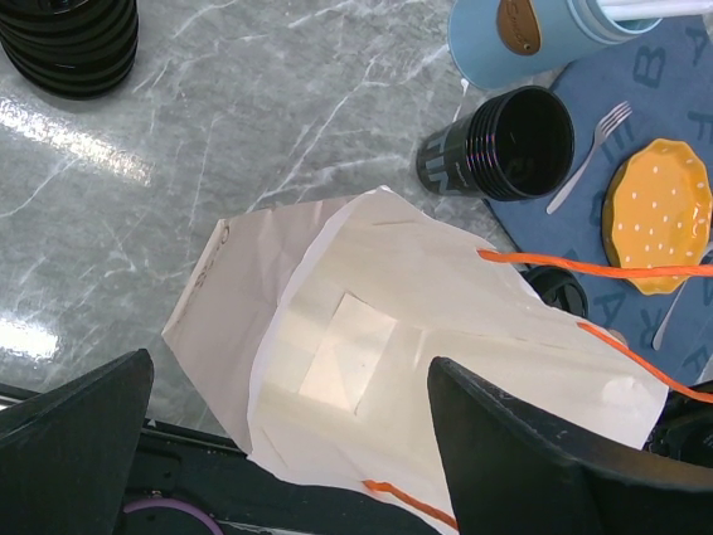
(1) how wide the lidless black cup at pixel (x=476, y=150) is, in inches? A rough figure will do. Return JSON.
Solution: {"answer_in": 3}
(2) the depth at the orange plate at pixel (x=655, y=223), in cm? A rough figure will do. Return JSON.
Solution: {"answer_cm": 64}
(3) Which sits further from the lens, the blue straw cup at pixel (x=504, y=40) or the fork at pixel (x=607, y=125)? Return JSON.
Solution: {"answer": "fork"}
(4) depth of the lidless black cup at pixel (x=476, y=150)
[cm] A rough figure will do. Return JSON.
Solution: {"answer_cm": 40}
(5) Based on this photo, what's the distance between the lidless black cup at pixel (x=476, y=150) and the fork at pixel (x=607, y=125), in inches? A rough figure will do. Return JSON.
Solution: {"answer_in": 12}
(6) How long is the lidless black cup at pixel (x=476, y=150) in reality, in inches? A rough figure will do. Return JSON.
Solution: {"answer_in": 5}
